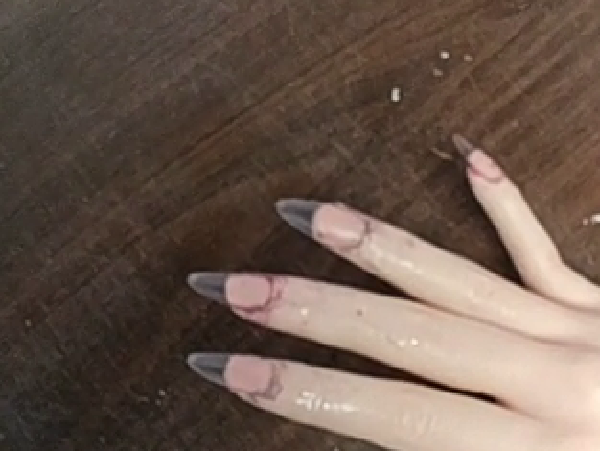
Q1. In this picture, how far from the camera is point <18, 23>?
1. 22.5cm 2. 35.9cm 3. 14.1cm
A1. 1

Q2. depth check: point <269, 392> beyond point <215, 336>?
1. Yes 2. No
A2. 2

Q3. point <441, 365> or point <83, 275> nearer to camera
1. point <83, 275> 2. point <441, 365>
A3. 2

Q4. camera to point <52, 85> distance pls
1. 21.7cm 2. 43.4cm 3. 10.9cm
A4. 1

